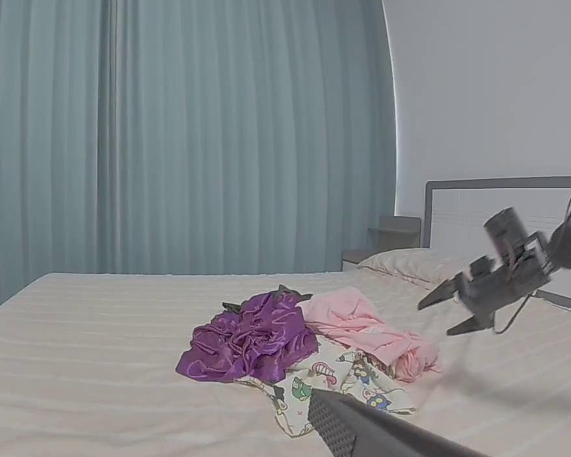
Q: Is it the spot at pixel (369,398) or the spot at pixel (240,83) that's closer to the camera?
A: The spot at pixel (369,398)
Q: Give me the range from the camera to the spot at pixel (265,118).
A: 185.0 cm
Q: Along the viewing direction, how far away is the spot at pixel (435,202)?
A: 188.0 cm
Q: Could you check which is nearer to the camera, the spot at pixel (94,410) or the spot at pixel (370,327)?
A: The spot at pixel (94,410)
